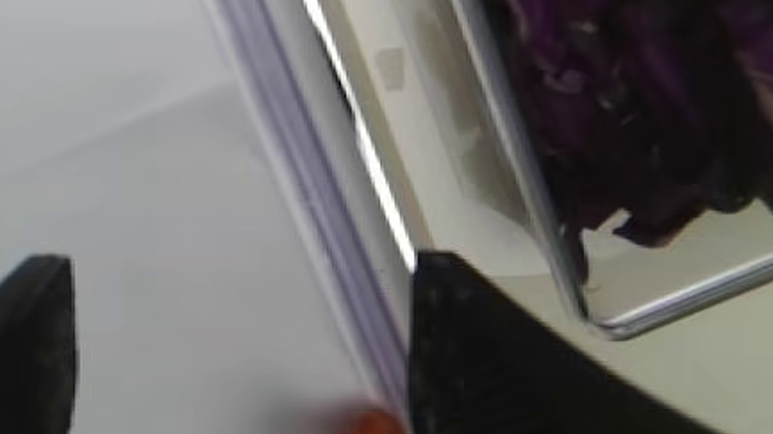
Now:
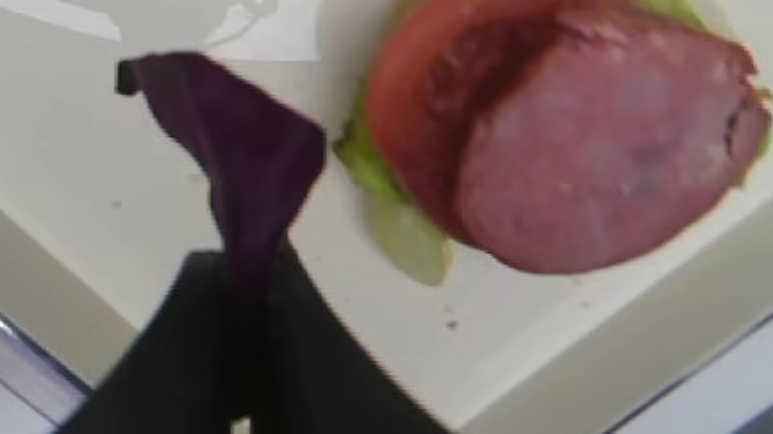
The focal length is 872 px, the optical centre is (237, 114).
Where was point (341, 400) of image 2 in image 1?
on the gripper
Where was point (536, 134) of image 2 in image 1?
out of view
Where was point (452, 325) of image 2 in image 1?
out of view
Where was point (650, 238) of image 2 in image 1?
out of view
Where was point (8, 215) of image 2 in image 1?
out of view
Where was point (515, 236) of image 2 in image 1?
out of view
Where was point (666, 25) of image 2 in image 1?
out of view
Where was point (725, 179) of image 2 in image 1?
out of view
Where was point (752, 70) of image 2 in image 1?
out of view
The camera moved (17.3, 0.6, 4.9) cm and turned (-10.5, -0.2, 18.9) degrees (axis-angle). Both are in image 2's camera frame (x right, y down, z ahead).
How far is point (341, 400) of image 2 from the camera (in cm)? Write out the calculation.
In image 1: it moves with the camera, so can't triangulate
Depth: about 7.9 cm
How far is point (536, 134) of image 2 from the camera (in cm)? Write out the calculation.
In image 1: out of view, so can't triangulate
Depth: about 18.1 cm
